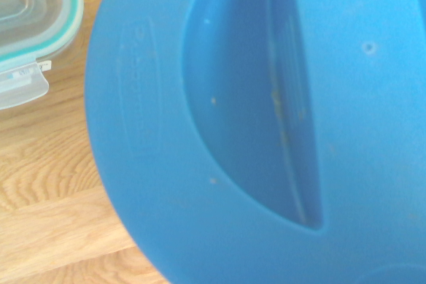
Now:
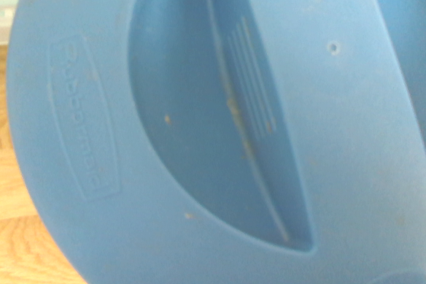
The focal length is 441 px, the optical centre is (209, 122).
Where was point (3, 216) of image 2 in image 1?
[51, 266]
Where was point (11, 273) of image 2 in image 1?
out of view
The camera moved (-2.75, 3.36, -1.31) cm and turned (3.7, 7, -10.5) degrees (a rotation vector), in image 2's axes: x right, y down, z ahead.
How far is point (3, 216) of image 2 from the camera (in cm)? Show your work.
Same point in image 1: (51, 266)
Lens distortion: small
Corrected for the turn = (51, 266) rotated by (-3.7, -7, 10.5) degrees = (-46, 268)
Disparity in y = 268 - 216 = 52 px
Pixels from centre = 268 - 122 = 146 px
Depth = (focal length * move down - pixels from centre * move ahead) / disparity = (441 * 3.36 - 146 * (-1.31)) / 52 = (1481.76 - (-191.26)) / 52 = 1673.02 / 52 = 32.2 cm
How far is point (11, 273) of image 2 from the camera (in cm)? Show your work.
Same point in image 1: out of view, so can't triangulate
Depth by eye ~ 30.7 cm
